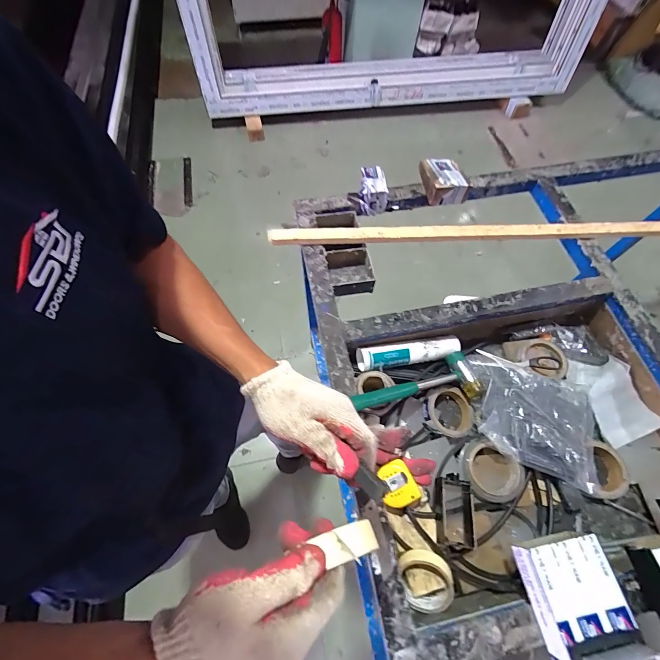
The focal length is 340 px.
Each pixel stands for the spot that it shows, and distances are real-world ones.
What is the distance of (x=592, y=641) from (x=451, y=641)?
16.9cm

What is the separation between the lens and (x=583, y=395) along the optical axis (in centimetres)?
67.3

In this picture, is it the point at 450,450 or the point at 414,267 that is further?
the point at 414,267

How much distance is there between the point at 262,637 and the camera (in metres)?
0.235

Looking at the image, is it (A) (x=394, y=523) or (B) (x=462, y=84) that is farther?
(B) (x=462, y=84)

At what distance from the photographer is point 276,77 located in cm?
210.4

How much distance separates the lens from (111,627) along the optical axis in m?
0.273

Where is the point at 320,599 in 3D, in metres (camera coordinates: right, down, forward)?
(-0.007, 0.202, 0.254)

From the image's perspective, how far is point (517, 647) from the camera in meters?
0.456

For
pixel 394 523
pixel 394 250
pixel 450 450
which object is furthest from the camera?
pixel 394 250

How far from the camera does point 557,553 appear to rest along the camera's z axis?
0.460 meters

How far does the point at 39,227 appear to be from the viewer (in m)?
0.207

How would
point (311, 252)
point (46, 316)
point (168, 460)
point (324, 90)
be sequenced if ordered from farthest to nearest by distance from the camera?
point (324, 90), point (311, 252), point (168, 460), point (46, 316)

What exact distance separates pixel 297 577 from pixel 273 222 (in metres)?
1.858

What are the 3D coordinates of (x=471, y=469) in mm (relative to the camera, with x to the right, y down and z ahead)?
(258, 254, 619)

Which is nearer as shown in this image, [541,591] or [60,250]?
[60,250]

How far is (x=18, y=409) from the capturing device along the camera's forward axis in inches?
7.84

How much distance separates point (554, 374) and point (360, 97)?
208.3 cm

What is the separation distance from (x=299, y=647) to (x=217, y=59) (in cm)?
255.2

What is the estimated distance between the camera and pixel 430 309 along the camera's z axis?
0.680 m

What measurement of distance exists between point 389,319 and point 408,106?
212.6 centimetres

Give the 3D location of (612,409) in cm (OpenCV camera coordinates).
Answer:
(56.3, 16.0, 67.6)

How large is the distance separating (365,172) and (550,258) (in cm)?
126.1
